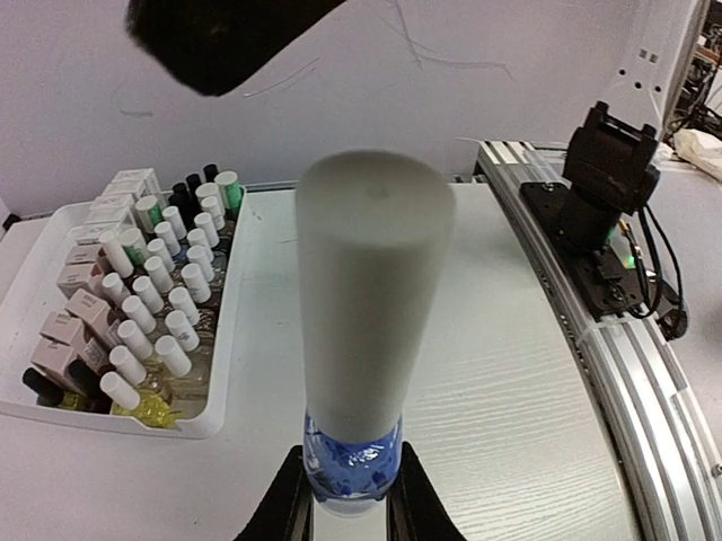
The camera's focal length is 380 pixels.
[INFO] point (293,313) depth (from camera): 33 centimetres
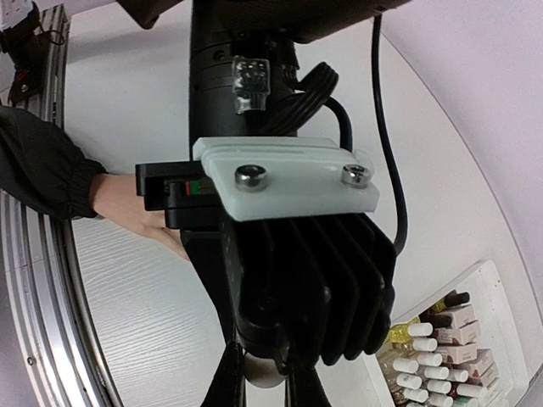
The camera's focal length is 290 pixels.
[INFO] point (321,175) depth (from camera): 7 centimetres
